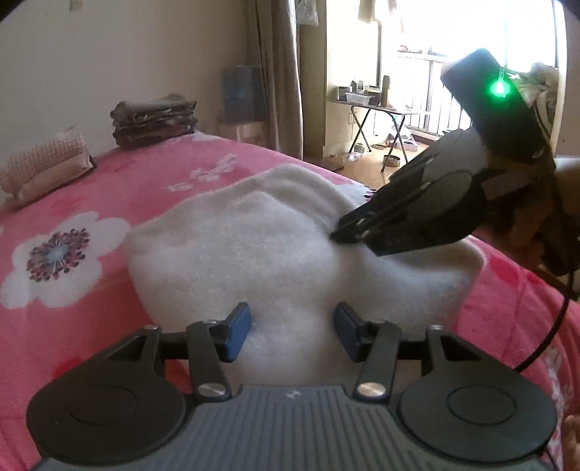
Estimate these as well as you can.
Question: Between point <331, 351> and point <276, 79>, how far is it? Answer in centimeters.
Answer: 180.0 centimetres

Question: How far away does point <331, 351> sit from the point where this was shot? Answer in centimeters.
Answer: 13.7 centimetres

Question: Is the camera more than 70 centimetres away from point <188, 92>?
Answer: Yes

Question: What's the depth of point <309, 255> in this frame? Answer in centimeters.
Answer: 18.9 centimetres

Question: Point <195, 314> closer than point <276, 79>?
Answer: Yes

